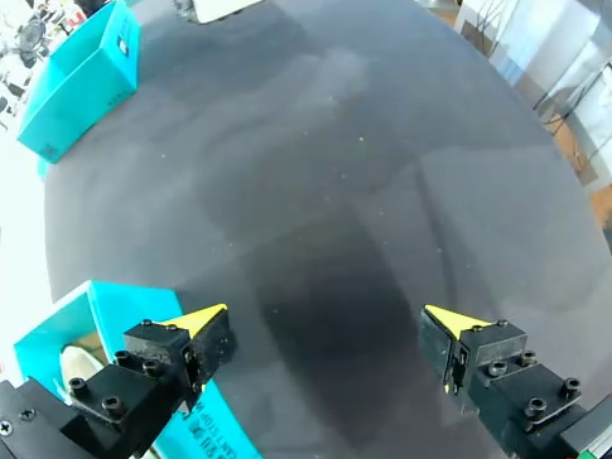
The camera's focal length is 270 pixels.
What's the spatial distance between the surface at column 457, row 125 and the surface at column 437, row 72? 11.2 cm
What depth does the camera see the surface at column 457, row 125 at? 32.0 cm
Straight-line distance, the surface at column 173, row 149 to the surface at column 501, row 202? 48.0 cm
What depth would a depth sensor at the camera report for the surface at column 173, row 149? 36.0 cm
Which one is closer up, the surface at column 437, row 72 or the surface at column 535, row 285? The surface at column 535, row 285
